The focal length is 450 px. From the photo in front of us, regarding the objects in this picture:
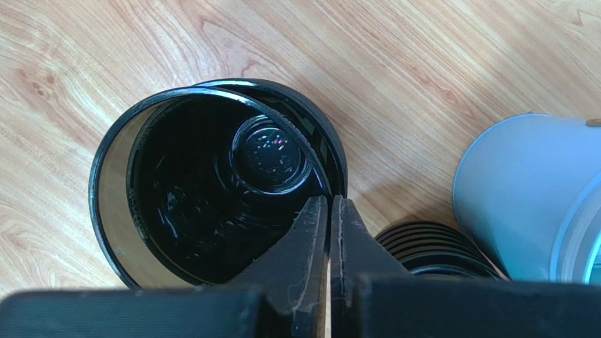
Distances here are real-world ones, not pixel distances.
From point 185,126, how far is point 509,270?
0.172 m

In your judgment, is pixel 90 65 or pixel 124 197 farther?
pixel 90 65

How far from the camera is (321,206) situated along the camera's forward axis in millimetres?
135

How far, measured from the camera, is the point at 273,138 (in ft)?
0.808

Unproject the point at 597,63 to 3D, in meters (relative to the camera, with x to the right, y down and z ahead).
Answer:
(0.197, -0.070, 0.279)

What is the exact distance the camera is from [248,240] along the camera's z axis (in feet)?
0.712

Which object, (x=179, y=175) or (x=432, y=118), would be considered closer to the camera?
(x=179, y=175)

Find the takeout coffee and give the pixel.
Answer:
(192, 202)

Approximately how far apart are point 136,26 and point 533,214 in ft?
0.851

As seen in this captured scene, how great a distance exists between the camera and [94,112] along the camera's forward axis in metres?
0.305

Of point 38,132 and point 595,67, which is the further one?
point 38,132

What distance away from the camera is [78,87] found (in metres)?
0.303

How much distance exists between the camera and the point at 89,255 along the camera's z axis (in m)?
0.323

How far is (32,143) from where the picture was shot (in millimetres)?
311

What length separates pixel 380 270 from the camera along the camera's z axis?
0.086 meters

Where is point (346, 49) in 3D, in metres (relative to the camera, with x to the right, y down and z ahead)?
(0.030, -0.078, 0.288)

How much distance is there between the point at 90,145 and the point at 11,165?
5.7 cm

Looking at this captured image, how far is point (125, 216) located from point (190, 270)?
3.5cm
